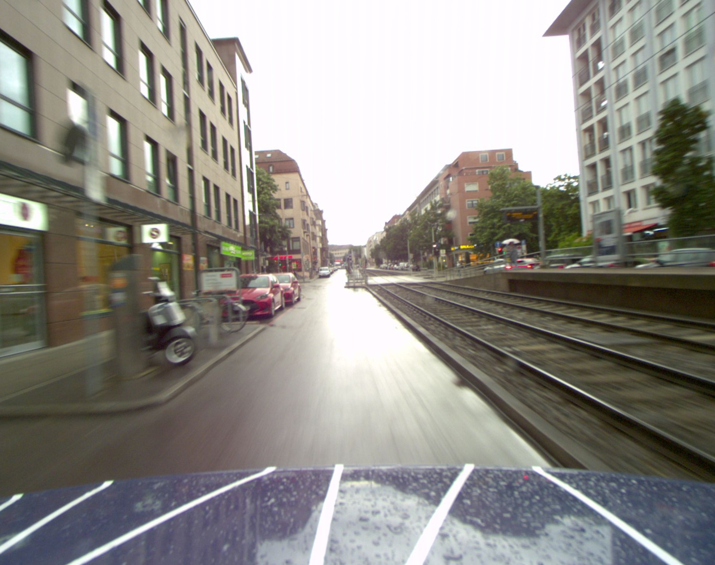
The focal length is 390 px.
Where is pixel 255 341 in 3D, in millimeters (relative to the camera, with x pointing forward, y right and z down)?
(8992, -2444, 1373)

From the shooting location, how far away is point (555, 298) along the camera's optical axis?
15.6m

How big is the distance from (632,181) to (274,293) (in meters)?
26.6

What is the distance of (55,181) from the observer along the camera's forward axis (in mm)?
8442

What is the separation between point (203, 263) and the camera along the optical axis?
1739 cm

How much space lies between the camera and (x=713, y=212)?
65.4 feet

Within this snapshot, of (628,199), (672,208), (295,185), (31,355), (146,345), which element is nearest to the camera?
(146,345)

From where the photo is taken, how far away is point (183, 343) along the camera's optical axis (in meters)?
6.03

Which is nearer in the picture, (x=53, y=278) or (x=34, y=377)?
(x=34, y=377)

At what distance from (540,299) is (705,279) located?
234 inches

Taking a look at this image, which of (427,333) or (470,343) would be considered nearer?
(470,343)

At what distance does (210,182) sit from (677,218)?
2312 cm

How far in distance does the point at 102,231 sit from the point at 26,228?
4564mm

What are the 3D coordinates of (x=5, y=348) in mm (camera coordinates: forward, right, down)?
(8036, -7666, 1435)

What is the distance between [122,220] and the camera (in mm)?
10868

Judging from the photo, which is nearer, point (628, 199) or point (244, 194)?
point (244, 194)

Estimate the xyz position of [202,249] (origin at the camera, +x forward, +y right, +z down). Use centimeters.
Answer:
(1736, -722, -150)

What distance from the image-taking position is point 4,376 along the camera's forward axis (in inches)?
244

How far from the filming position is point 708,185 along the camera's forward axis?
18465 mm

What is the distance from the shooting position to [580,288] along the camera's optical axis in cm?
1439

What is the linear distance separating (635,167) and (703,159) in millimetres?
7936

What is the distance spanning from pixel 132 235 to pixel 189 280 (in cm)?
438

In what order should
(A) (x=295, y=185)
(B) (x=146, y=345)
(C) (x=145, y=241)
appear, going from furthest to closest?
(A) (x=295, y=185) → (C) (x=145, y=241) → (B) (x=146, y=345)
